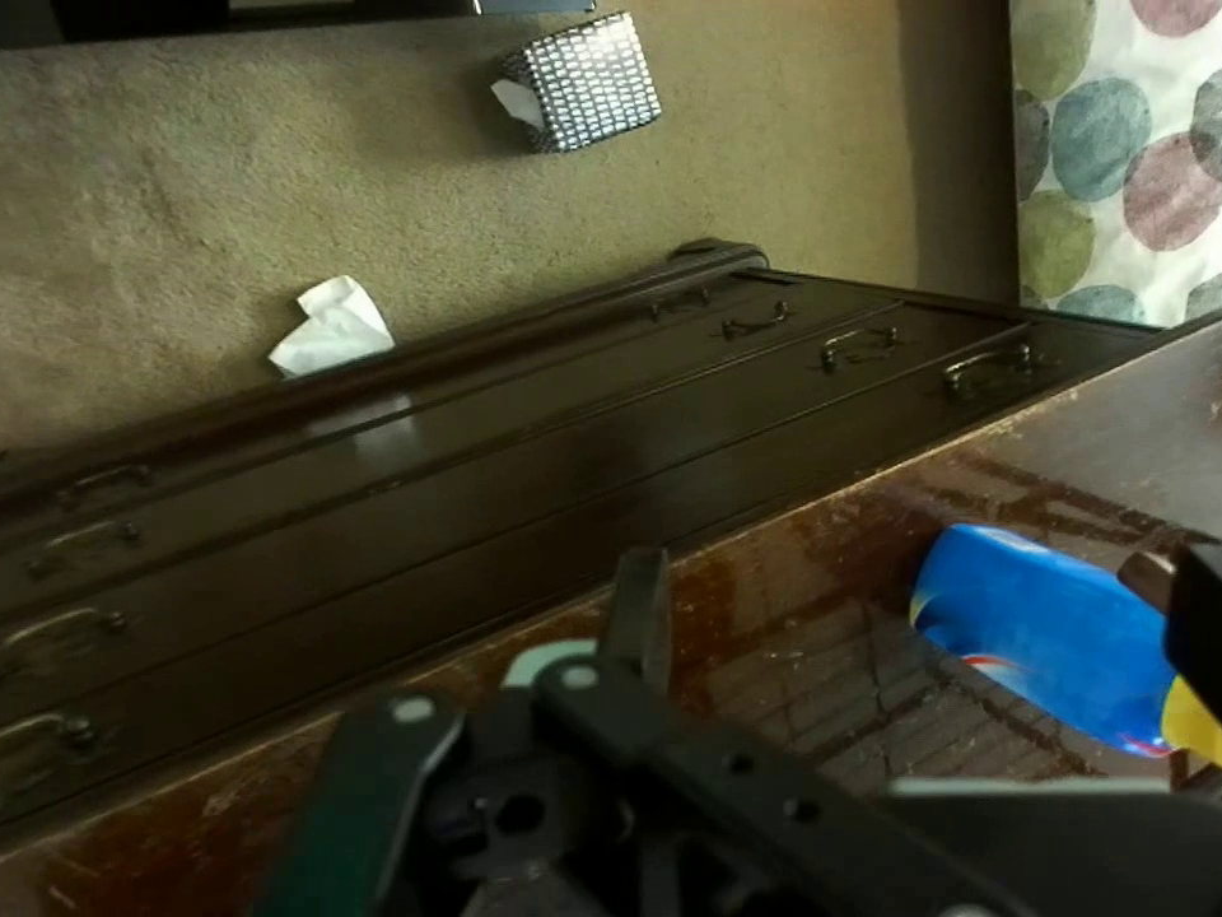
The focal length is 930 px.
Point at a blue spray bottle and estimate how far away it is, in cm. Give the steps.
Pixel: (1048, 638)
Endpoints: (1055, 717), (1132, 591)
Size in pixels = √((1132 - 1055)² + (717 - 591)²) = 148 px
Physical size ≈ 7.1 cm
Distance = focal length × physical size / size in pixels = 930 × 7.1 / 148 = 44.6 cm
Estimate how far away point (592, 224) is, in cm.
123.0
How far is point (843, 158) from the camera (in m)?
1.380
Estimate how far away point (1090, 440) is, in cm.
57.2
